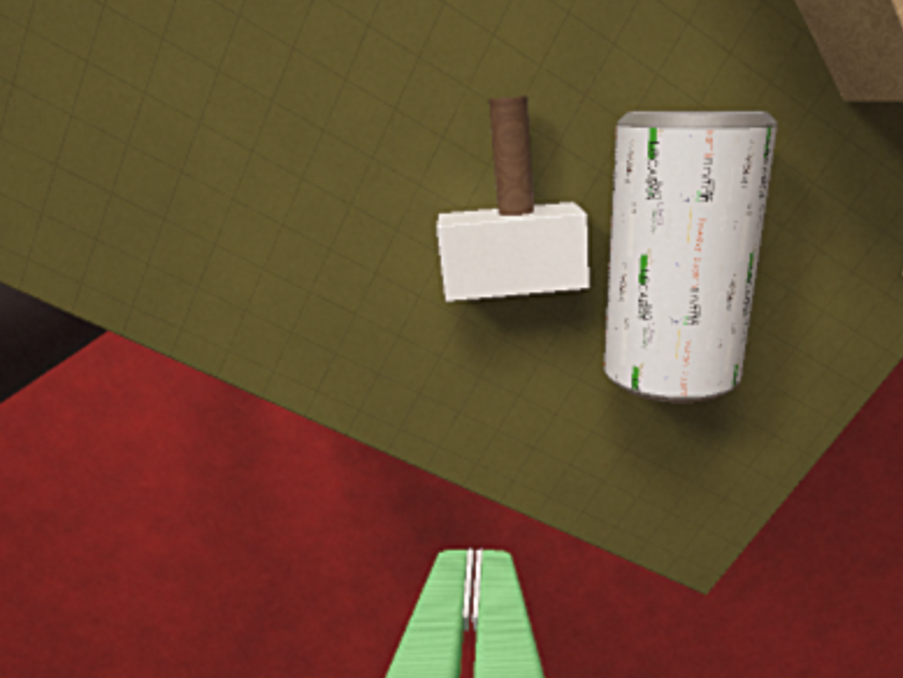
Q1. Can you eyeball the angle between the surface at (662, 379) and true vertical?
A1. 66 deg.

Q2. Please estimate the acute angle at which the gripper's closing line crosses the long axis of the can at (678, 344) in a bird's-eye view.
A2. 88 deg.

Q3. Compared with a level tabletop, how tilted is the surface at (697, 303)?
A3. 4 deg.

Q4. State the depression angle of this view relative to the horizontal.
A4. 71 deg.

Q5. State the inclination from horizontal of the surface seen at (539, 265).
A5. 0 deg.

